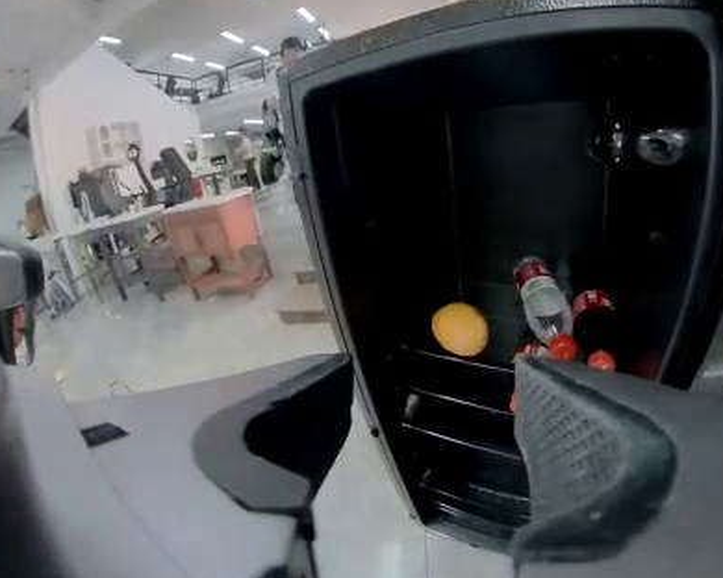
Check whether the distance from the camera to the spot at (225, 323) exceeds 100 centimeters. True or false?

True

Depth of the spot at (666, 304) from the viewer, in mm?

151 millimeters

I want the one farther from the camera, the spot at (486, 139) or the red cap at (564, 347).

The spot at (486, 139)

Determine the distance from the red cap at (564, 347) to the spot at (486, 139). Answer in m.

0.358 meters

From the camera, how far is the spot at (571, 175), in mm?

352 millimeters

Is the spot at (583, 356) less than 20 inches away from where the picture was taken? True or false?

True

